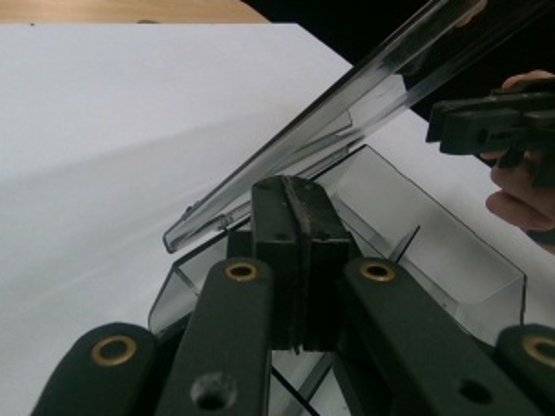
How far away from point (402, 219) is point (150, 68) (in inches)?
8.32

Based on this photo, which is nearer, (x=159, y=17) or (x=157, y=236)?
(x=157, y=236)

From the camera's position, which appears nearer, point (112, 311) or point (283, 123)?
point (112, 311)

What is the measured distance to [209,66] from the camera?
1.112 feet

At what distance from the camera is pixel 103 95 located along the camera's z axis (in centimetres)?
23.8

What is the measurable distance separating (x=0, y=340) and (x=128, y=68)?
0.211 meters

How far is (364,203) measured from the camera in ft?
0.904

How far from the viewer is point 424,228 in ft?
0.864

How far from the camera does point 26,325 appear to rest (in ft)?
0.422

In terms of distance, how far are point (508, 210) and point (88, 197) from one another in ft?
0.902

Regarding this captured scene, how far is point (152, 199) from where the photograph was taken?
7.81 inches

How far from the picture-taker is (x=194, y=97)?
28.9 cm

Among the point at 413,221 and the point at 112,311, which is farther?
the point at 413,221

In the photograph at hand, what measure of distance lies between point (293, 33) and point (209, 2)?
0.389 ft

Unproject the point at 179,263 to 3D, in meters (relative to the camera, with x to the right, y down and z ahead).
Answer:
(-0.029, 0.017, 0.116)

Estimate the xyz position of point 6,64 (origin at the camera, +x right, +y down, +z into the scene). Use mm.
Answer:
(-157, -83, 213)

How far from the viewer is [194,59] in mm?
334
